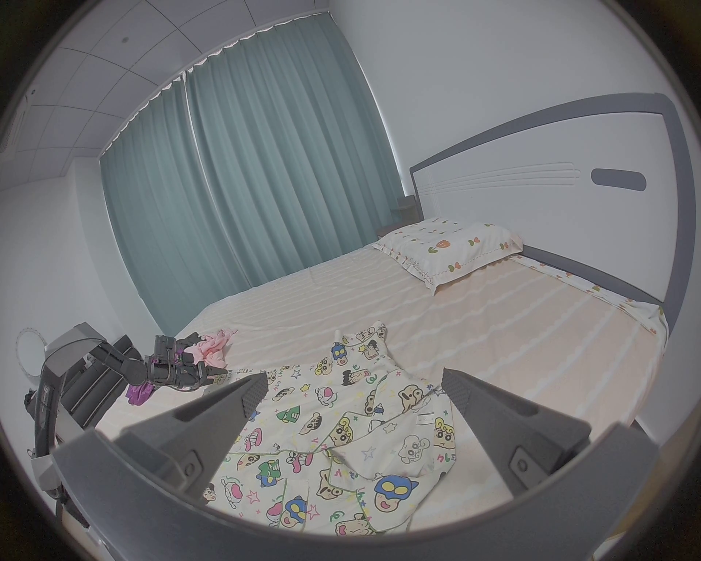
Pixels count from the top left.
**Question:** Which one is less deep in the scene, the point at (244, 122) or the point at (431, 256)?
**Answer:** the point at (431, 256)

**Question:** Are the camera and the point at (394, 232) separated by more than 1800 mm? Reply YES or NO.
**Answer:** NO

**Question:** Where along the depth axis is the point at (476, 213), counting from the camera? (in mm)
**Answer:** 751 mm

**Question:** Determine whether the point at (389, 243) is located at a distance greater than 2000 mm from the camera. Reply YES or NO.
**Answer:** NO

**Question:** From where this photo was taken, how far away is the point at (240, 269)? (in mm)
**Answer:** 1662 mm

